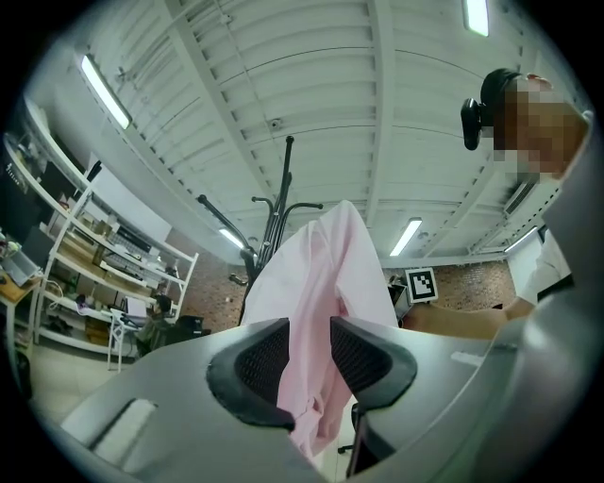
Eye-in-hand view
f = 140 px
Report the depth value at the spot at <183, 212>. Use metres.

The spot at <183, 212> is at a depth of 2.38 meters.

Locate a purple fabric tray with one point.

I can't see the purple fabric tray here.

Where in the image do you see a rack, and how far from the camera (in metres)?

<283, 189>, 0.40 meters

